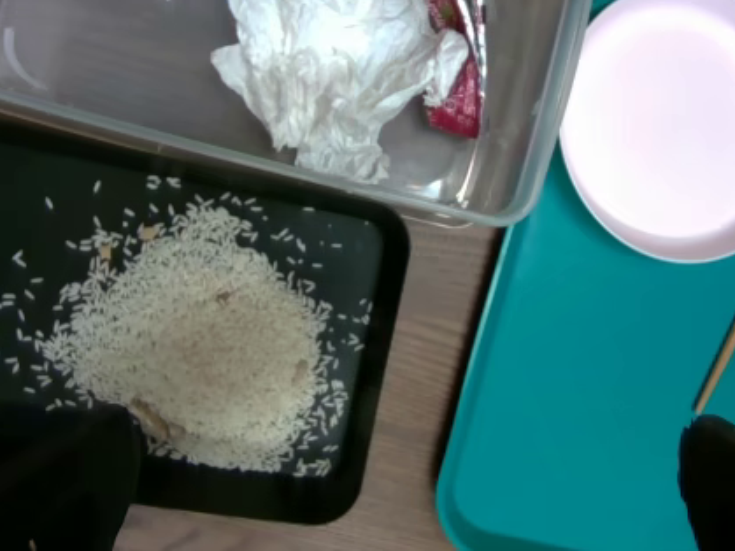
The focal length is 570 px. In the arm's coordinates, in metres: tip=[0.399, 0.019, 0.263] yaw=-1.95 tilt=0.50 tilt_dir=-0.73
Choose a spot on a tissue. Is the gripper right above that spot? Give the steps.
Tissue: pixel (342, 53)
Going straight down, the gripper lands at: (330, 293)
Offset right in the image ~ 0.004 m
Offset up in the image ~ 0.141 m
Image right, in the arm's axes = (cos(yaw), sin(yaw)) = (cos(-1.95), sin(-1.95)) = (-0.370, -0.929)
Image up, in the arm's axes = (-sin(yaw), cos(yaw)) = (0.929, -0.370)
Move = offset right * image right + offset up * image up = 0.004 * (-0.370, -0.929) + 0.141 * (0.929, -0.370) = (0.130, -0.056) m
New position = tip + move = (0.399, 0.019) + (0.130, -0.056) = (0.529, -0.037) m
Distance to move = sqrt(0.130**2 + (-0.056)**2) = 0.142 m
Lined up (within 0.02 m)? 0.142 >= 0.02, so no
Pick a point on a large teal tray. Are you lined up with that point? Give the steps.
Large teal tray: pixel (607, 320)
Going straight down, the gripper lands at: (330, 293)
Offset right in the image ~ 0.190 m
Offset up in the image ~ -0.019 m
Image right, in the arm's axes = (cos(yaw), sin(yaw)) = (cos(-1.95), sin(-1.95)) = (-0.370, -0.929)
Image up, in the arm's axes = (-sin(yaw), cos(yaw)) = (0.929, -0.370)
Move = offset right * image right + offset up * image up = 0.190 * (-0.370, -0.929) + (-0.019) * (0.929, -0.370) = (-0.088, -0.169) m
New position = tip + move = (0.399, 0.019) + (-0.088, -0.169) = (0.311, -0.150) m
Distance to move = sqrt((-0.088)**2 + (-0.169)**2) = 0.191 m
Lined up (within 0.02 m)? 0.191 >= 0.02, so no
